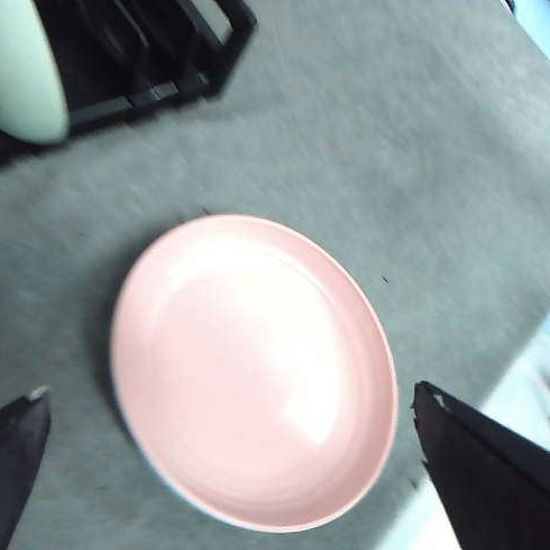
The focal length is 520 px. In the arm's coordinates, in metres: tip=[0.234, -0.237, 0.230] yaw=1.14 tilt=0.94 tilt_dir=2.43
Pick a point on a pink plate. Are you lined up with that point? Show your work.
Pink plate: at (253, 367)
Where the gripper would land if it went straight down: (102, 506)
Offset right in the image ≈ 0.091 m
Offset up in the image ≈ 0.090 m
Image right, in the arm's axes = (cos(yaw), sin(yaw)) = (cos(1.14), sin(1.14)) = (0.418, 0.909)
Image up, in the arm's axes = (-sin(yaw), cos(yaw)) = (-0.909, 0.418)
Move = offset right × image right + offset up × image up = 0.091 × (0.418, 0.909) + 0.090 × (-0.909, 0.418) = (-0.044, 0.120) m
New position = tip + move = (0.234, -0.237) + (-0.044, 0.120) = (0.190, -0.117) m
Length of the move = √((-0.044)² + 0.120²) = 0.128 m
Lined up (within 0.02 m)? 0.128 ≥ 0.02, so no
